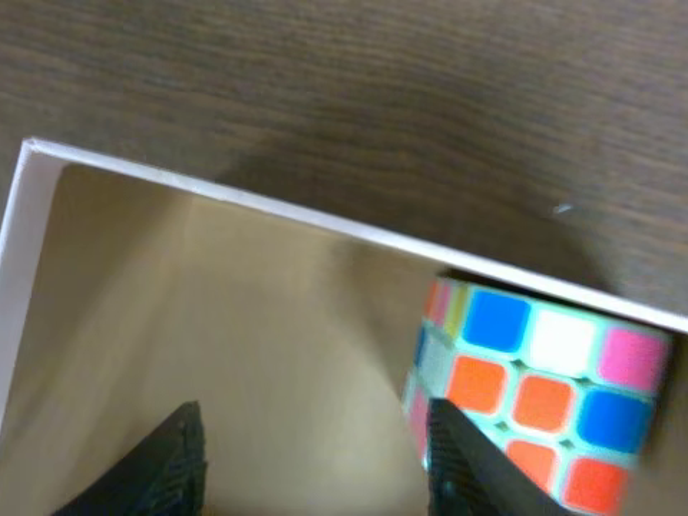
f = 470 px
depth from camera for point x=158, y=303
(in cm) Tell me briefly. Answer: From the lens, point x=158, y=303 is about 19.4 cm away.
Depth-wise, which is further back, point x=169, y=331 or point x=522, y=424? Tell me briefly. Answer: Depth comparison of point x=169, y=331 and point x=522, y=424: the farther is point x=169, y=331.
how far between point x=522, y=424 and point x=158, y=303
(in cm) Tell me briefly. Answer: Taking depth into account, point x=522, y=424 and point x=158, y=303 are 14.6 cm apart.
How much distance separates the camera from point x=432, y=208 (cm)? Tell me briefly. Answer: Along the camera's viewing axis, point x=432, y=208 is 19.4 cm out.
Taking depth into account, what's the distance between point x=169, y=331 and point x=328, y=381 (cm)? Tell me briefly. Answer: The straight-line distance between point x=169, y=331 and point x=328, y=381 is 7.2 cm.
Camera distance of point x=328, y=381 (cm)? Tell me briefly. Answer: Relative to the camera, point x=328, y=381 sits at a depth of 19.6 cm.
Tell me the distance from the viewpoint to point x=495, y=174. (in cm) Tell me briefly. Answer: In camera coordinates, point x=495, y=174 has a depth of 19.3 cm.
